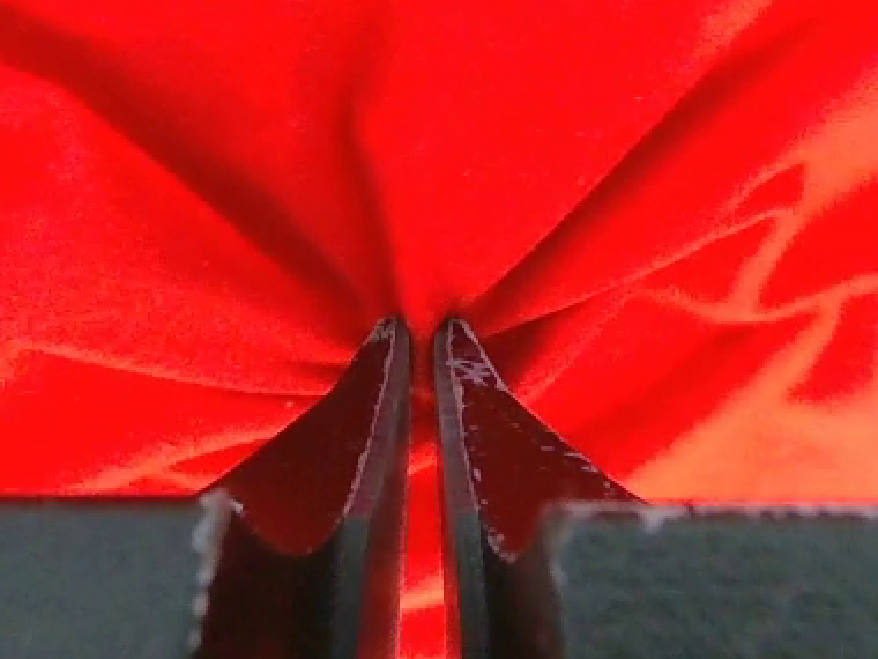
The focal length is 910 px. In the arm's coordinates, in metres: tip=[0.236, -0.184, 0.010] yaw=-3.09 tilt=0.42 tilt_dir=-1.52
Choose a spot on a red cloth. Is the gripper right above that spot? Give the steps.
Red cloth: at (165, 24)
Going straight down, the gripper lands at: (420, 338)
Gap right in the picture ≈ -0.035 m
Gap up in the picture ≈ 0.053 m
Picture right, in the arm's axes = (cos(yaw), sin(yaw)) = (cos(-3.09), sin(-3.09)) = (-0.999, -0.052)
Picture up, in the arm's axes = (-sin(yaw), cos(yaw)) = (0.052, -0.999)
Move = gap right × picture right + gap up × picture up = -0.035 × (-0.999, -0.052) + 0.053 × (0.052, -0.999) = (0.038, -0.051) m
Target = tip + move = (0.236, -0.184) + (0.038, -0.051) = (0.274, -0.235) m
Length of the move = √(0.038² + (-0.051)²) = 0.064 m
Lined up (within 0.02 m)? 0.064 ≥ 0.02, so no
